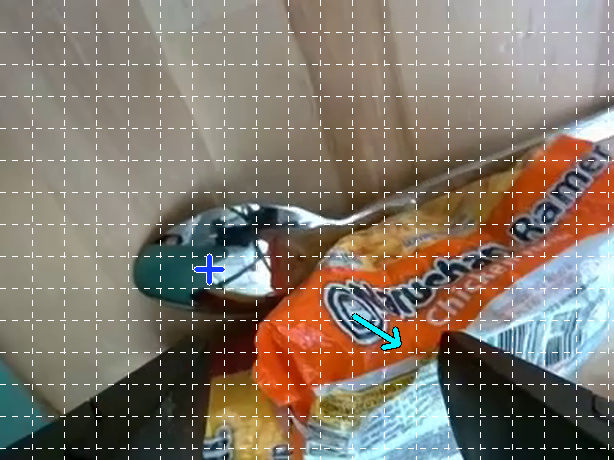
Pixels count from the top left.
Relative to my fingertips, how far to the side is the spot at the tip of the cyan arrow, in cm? In the left-right direction, the spot at the tip of the cyan arrow is displaced from the claw by 1.5 cm to the right.
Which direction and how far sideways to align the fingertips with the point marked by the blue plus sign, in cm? The lateral move that lines the hand up with the point marked by the blue plus sign is 3.5 cm to the left.
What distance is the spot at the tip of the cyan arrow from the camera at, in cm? Measured from the camera, the spot at the tip of the cyan arrow is 12.1 cm away.
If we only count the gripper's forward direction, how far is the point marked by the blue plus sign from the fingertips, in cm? The along-axis distance from the fingertips to the point marked by the blue plus sign works out to 5.1 cm.
